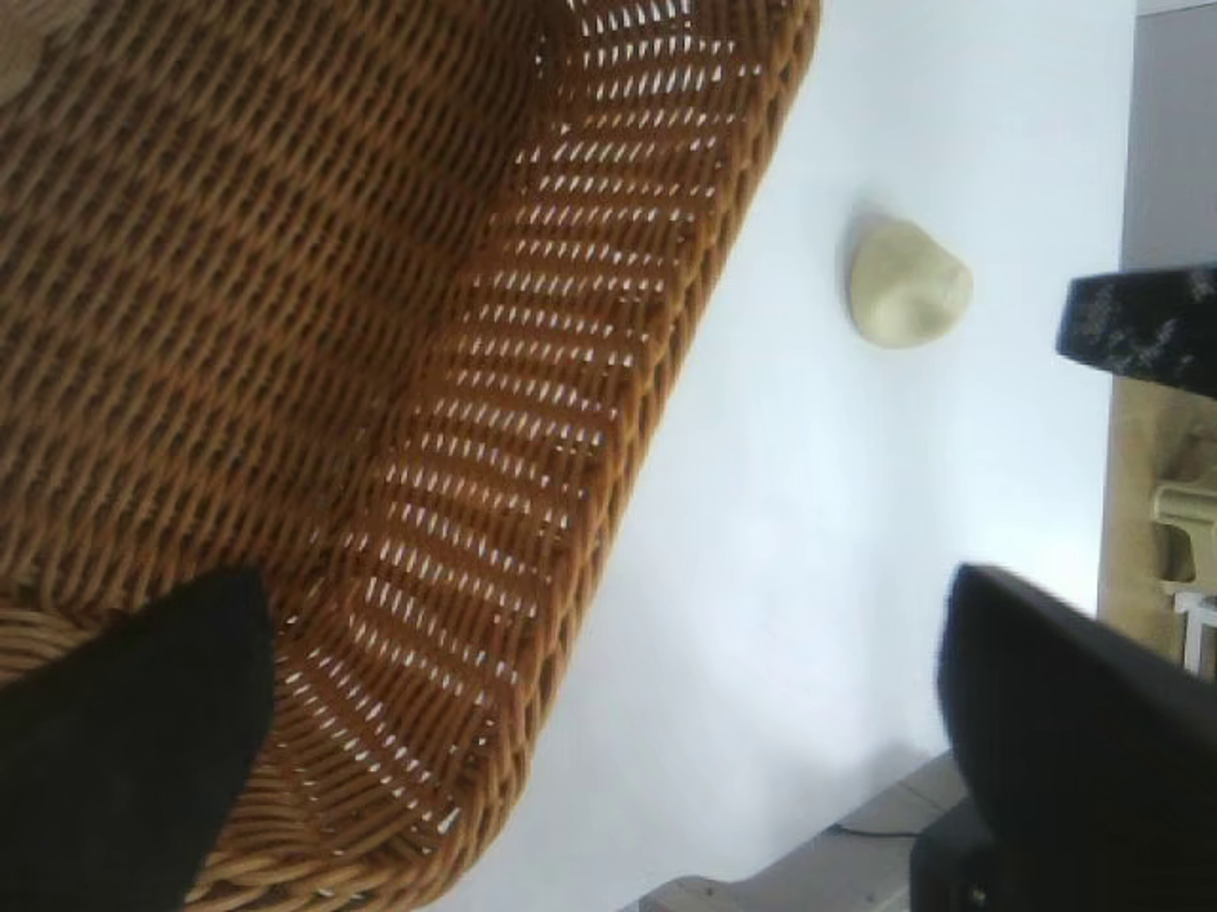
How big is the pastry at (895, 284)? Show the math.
Actual span: about 5.5 cm
Edges: (857, 253), (950, 328)
Span in pixels = sqrt((950 - 857)^2 + (328 - 253)^2) = 119 px
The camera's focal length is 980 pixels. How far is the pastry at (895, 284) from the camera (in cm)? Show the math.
Depth = focal length * actual span / span in pixels = 980 * 5.5 / 119 = 45.3 cm
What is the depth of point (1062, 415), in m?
0.603
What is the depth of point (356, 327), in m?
0.280
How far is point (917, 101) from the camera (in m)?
0.462
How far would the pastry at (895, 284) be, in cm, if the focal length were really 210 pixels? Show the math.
Depth = focal length * actual span / span in pixels = 210 * 5.5 / 119 = 9.7 cm
